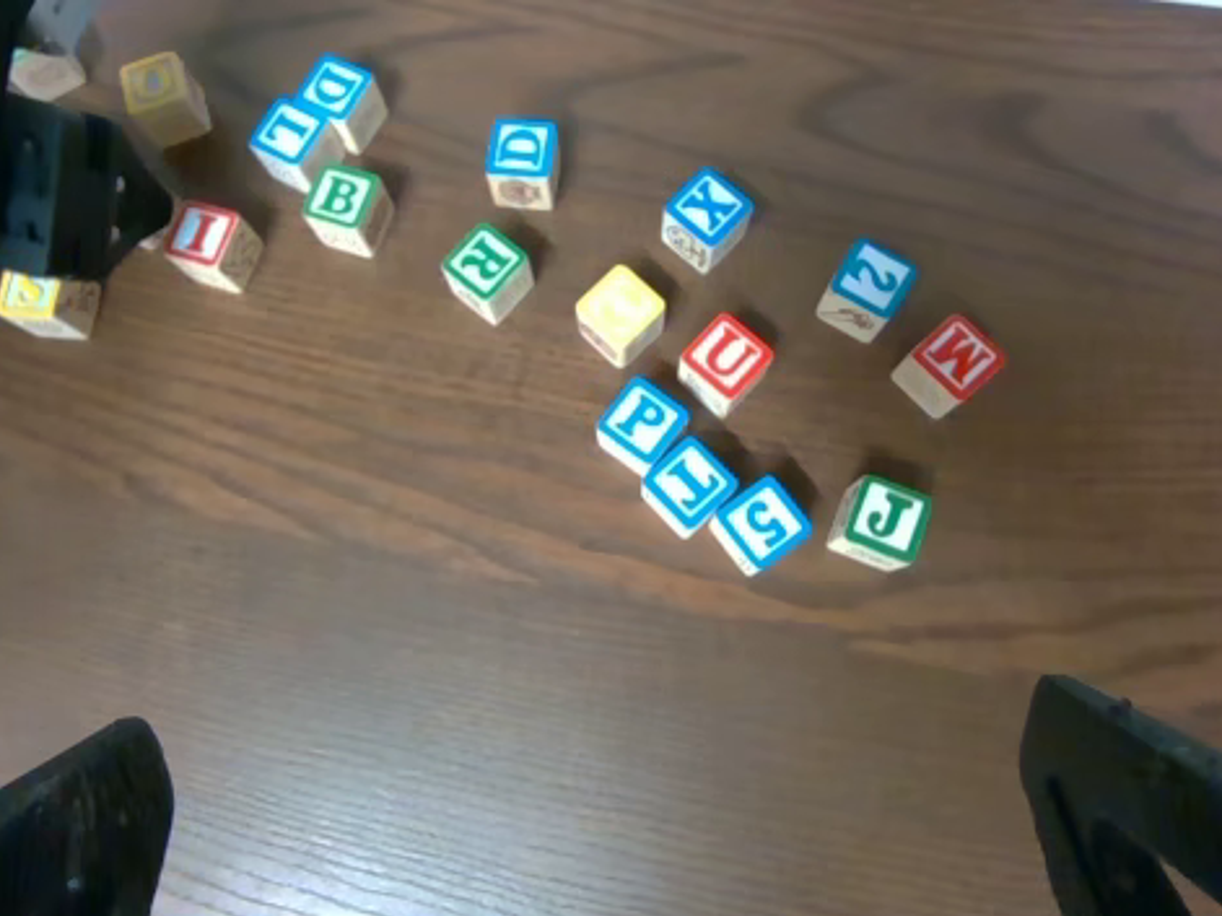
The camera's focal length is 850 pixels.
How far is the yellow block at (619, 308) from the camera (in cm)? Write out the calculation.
Real size ~ 3.3 cm
Endpoints: (594, 334), (645, 283)
Size in the image = sqrt((645 - 594)**2 + (334 - 283)**2) = 72 px
Depth = focal length * real size / size in the image = 850 * 3.3 / 72 = 39.0 cm
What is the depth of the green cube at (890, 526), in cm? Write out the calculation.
Real size ~ 3.5 cm
Endpoints: (838, 508), (921, 538)
Size in the image = sqrt((921 - 838)**2 + (538 - 508)**2) = 88 px
Depth = focal length * real size / size in the image = 850 * 3.5 / 88 = 33.8 cm
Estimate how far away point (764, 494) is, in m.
0.353
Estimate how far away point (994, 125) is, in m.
0.416
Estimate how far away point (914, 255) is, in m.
0.405
